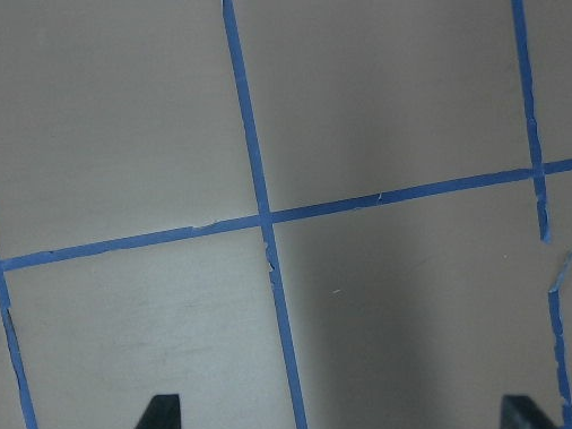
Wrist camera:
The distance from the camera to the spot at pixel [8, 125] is 46 cm.
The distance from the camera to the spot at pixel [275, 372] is 47 cm.
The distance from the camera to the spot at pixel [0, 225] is 46 cm.
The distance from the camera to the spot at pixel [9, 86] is 45 cm.
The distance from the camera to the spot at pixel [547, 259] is 46 cm.
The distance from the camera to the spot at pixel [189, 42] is 45 cm.
